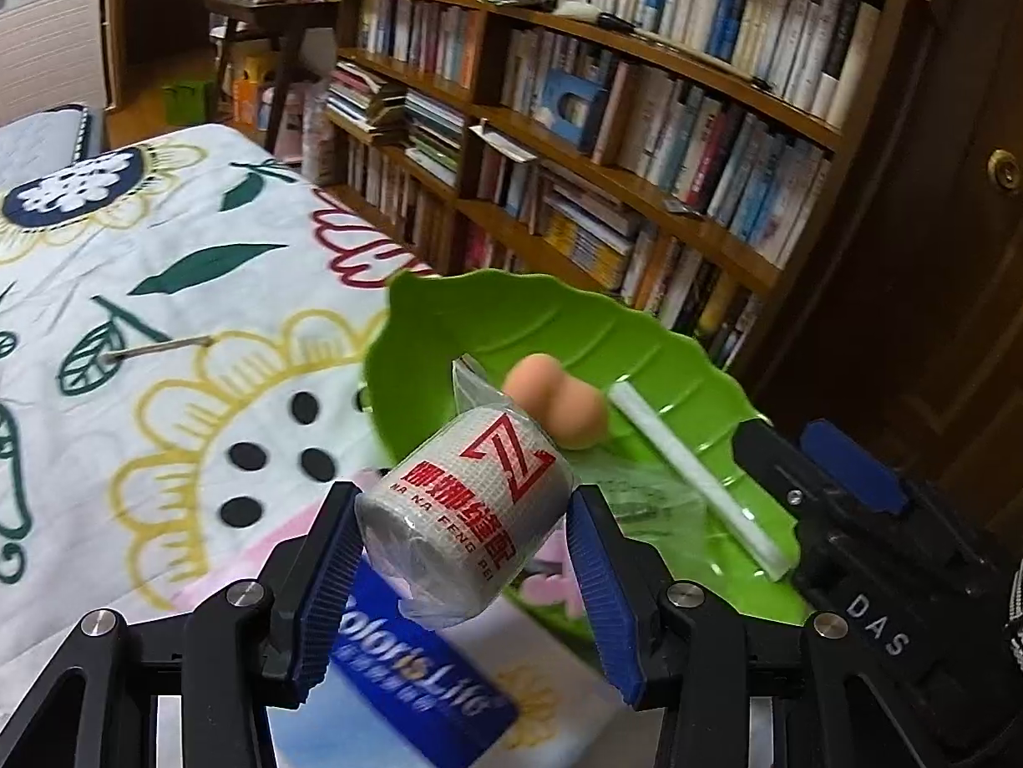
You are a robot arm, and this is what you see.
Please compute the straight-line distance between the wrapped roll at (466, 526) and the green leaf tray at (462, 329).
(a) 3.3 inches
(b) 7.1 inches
b
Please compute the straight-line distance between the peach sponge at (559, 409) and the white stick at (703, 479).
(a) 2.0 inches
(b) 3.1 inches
b
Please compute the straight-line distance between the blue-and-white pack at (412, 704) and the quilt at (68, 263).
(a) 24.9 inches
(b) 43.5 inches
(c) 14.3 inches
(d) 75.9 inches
c
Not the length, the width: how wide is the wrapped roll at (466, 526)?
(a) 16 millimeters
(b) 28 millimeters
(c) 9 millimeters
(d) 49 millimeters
d
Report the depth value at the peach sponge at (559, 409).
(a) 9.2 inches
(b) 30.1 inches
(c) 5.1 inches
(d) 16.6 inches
a
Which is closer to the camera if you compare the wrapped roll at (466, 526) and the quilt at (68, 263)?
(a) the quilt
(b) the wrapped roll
b
